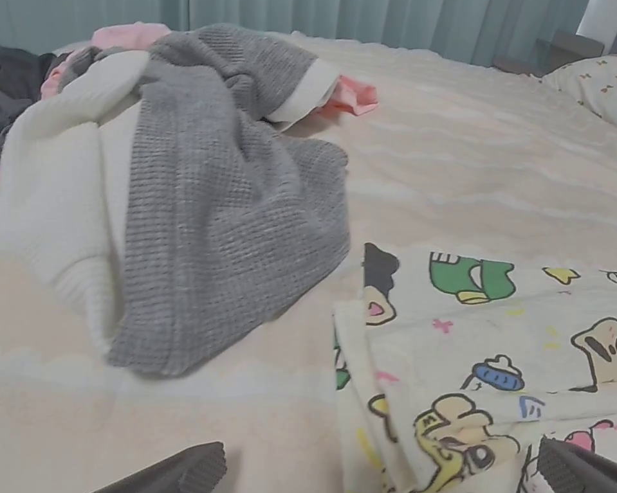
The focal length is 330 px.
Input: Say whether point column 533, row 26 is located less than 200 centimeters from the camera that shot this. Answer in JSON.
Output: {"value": true}
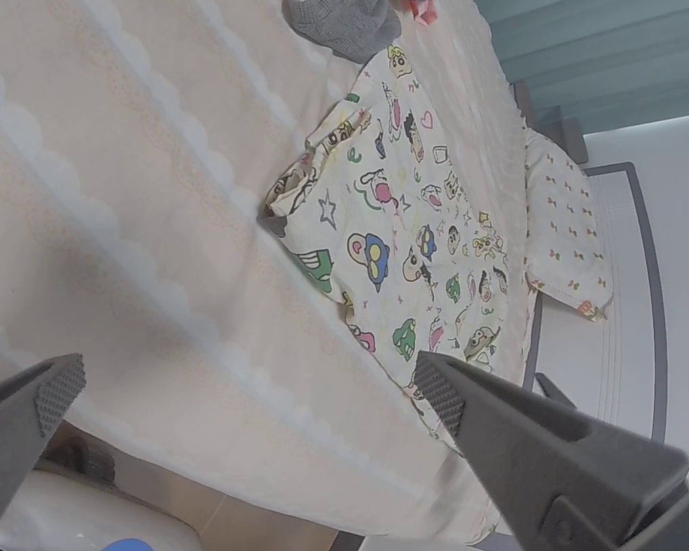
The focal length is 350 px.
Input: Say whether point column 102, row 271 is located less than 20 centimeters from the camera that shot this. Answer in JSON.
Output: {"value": true}
